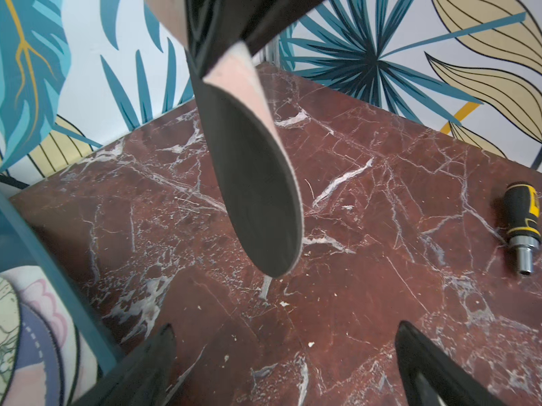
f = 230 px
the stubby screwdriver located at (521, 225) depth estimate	232 mm.
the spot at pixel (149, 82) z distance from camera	424 mm.
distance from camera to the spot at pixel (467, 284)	223 mm.
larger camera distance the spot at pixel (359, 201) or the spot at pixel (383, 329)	The spot at pixel (359, 201).
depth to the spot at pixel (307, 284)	235 mm.
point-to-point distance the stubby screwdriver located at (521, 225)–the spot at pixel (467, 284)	91 mm.
